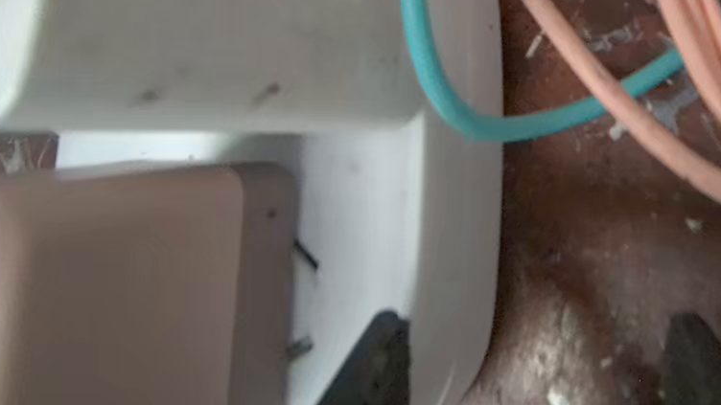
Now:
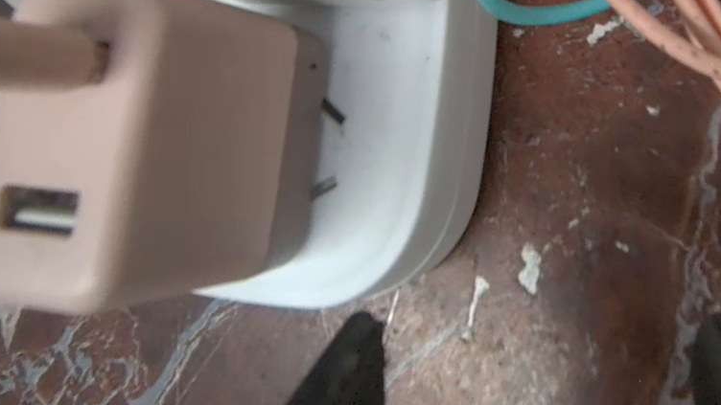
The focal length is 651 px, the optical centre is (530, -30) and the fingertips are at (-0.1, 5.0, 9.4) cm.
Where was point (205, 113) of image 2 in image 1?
[104, 329]
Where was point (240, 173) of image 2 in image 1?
[170, 377]
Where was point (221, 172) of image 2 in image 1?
[139, 388]
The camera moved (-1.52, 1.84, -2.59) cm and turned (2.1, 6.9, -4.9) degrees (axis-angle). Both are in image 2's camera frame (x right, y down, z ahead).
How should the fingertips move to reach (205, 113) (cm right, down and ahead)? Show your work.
In image 1: (104, 329)
Lens distortion: small
Without the rotation = (104, 329) rotated by (-2.1, -6.9, 4.9) degrees = (-65, 352)
Shift in x = -65 - 205 = -270 px
Pixels from centre = -65 - 530 = -595 px
Depth = (focal length * move right - pixels from centre * move ahead) / shift = (651 * (-1.52) - (-595) * (-2.59)) / (-270) = (-989.52 - 1541.05) / (-270) = -2530.57 / (-270) = 9.4 cm
Right of the camera ~ -4.7 cm
Down from the camera ~ 1.9 cm
From the fingertips = (right, down, depth) - fingertips = (-4.7, 1.9, 9.4) - (-0.1, 5.0, 9.4) = (-4.6, -3.1, 0.0) cm
Between the fingers? no
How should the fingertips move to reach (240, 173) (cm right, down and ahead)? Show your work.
In image 1: (170, 377)
Lens distortion: small
Without the rotation = (170, 377) rotated by (-2.1, -6.9, 4.9) degrees = (9, 408)
Shift in y = 408 - 173 = 235 px
Pixels from centre = 408 - (-30) = 438 px
Depth = (focal length * move down - pixels from centre * move ahead) / shift = (651 * 1.84 - 438 * (-2.59)) / 235 = (1197.84 - (-1134.42)) / 235 = 2332.26 / 235 = 9.9 cm
Right of the camera ~ -4.4 cm
Down from the camera ~ 2.9 cm
From the fingertips = (right, down, depth) - fingertips = (-4.4, 2.9, 9.9) - (-0.1, 5.0, 9.4) = (-4.3, -2.1, 0.5) cm
Between the fingers? maybe
